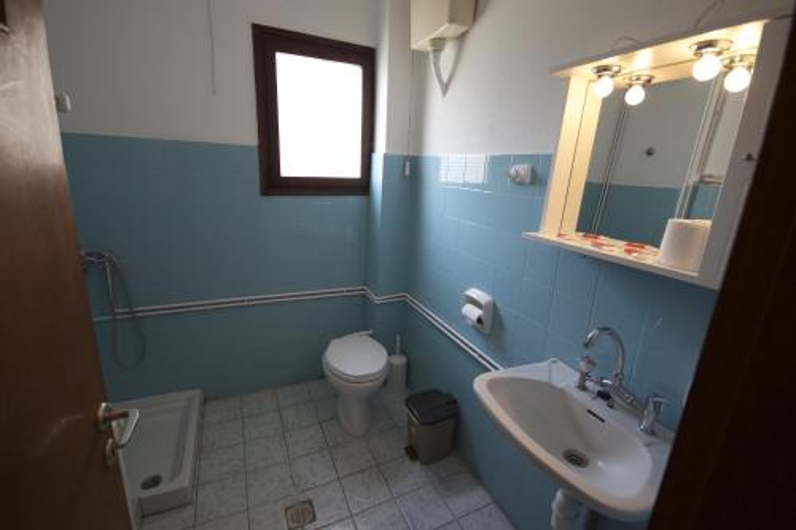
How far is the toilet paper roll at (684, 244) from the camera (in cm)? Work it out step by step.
Opposite edges: (690, 219), (676, 269)
True size ~ 12.5 cm
Apparent size = sqrt((690 - 676)**2 + (269 - 219)**2) = 52 px
Focal length ~ 340 px
Depth = focal length * true size / apparent size = 340 * 12.5 / 52 = 81.7 cm
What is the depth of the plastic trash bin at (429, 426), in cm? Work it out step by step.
Opposite edges: (432, 388), (432, 463)
True size ~ 39.7 cm
Apparent size = 463 - 388 = 75 px
Depth = focal length * true size / apparent size = 340 * 39.7 / 75 = 180.0 cm
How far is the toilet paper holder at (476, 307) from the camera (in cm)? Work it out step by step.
Opposite edges: (478, 288), (478, 330)
True size ~ 19.9 cm
Apparent size = 330 - 288 = 42 px
Depth = focal length * true size / apparent size = 340 * 19.9 / 42 = 161.1 cm
